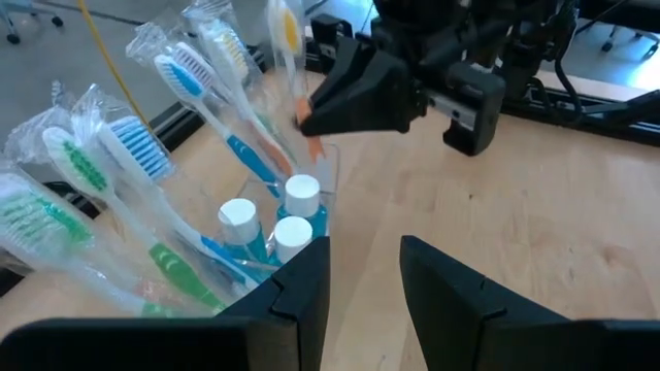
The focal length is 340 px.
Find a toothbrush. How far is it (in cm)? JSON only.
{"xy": [76, 165], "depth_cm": 12.3}
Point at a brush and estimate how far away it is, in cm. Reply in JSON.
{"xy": [189, 77], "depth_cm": 19.5}
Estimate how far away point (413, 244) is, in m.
0.097
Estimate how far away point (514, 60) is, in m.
0.441
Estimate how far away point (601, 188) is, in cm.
37.1
